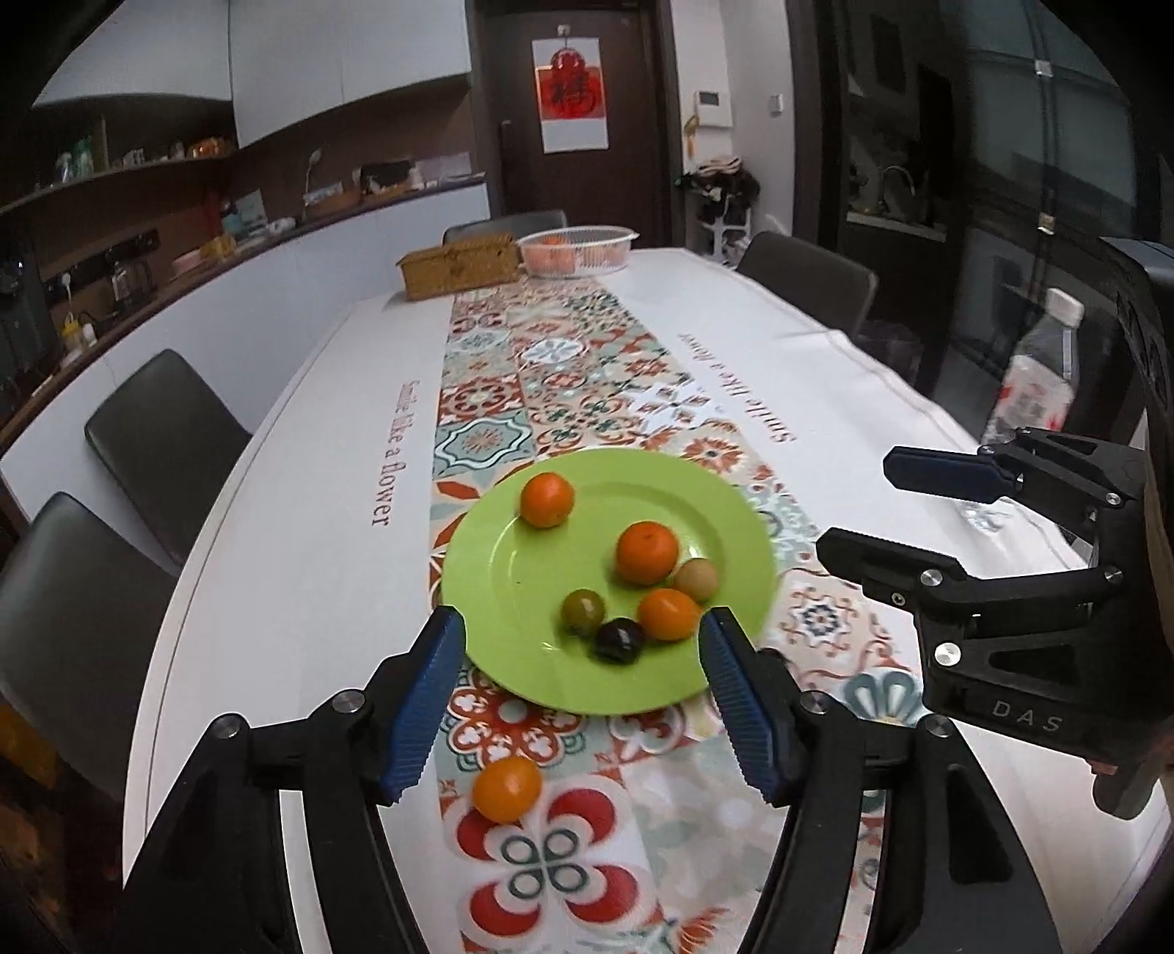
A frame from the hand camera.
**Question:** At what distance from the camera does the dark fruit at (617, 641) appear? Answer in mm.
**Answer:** 240 mm

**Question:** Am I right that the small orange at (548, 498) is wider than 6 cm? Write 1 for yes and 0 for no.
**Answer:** 0

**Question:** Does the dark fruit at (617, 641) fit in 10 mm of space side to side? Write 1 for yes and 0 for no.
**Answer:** 0

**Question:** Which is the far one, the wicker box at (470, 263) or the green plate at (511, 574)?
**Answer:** the wicker box

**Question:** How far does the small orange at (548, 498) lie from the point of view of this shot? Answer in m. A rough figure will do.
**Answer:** 0.32 m

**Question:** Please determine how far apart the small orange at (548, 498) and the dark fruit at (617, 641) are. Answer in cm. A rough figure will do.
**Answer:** 12 cm

